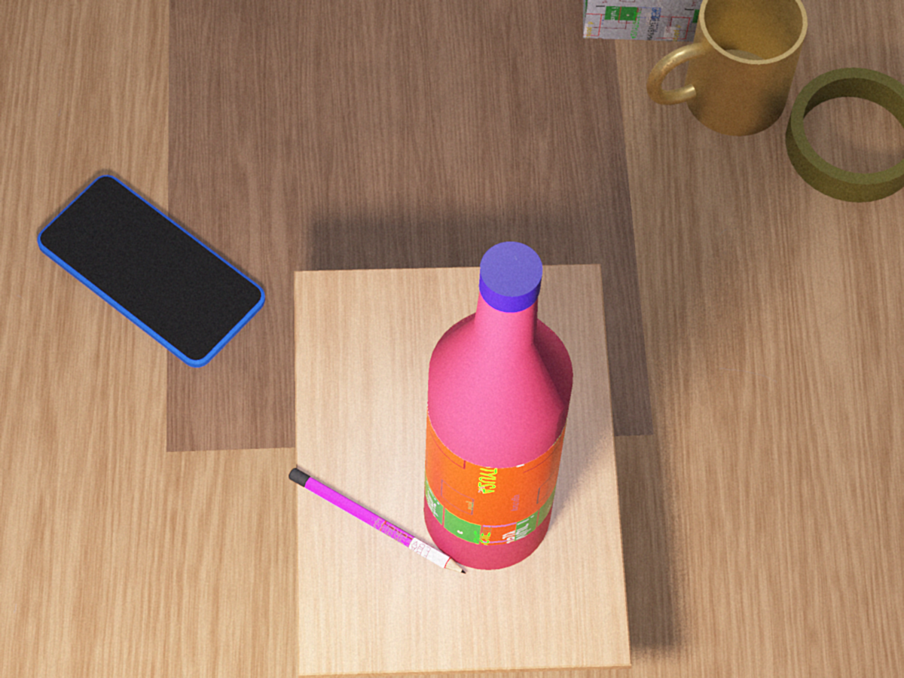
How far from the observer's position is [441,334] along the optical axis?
141.9cm

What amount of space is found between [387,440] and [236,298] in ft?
0.562

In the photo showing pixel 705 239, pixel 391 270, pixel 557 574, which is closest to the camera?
pixel 557 574

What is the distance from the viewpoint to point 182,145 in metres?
1.554

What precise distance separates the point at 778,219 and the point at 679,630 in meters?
0.302

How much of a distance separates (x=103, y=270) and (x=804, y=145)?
473 mm

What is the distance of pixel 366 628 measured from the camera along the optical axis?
1.332 meters

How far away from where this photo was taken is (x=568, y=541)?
1359 millimetres

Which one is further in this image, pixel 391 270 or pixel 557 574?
pixel 391 270

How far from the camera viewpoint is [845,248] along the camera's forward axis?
153.1 cm

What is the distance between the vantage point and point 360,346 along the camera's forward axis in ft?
4.640

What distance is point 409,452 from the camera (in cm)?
138.3

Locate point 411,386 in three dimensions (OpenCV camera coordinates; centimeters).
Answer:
(-2.5, 2.9, 140.3)

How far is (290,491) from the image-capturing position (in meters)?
1.442

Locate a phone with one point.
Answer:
[151,270]

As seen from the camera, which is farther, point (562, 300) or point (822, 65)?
point (822, 65)

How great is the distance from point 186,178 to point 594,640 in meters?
0.439

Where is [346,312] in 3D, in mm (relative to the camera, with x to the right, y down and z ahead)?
(-66, -17, 1425)
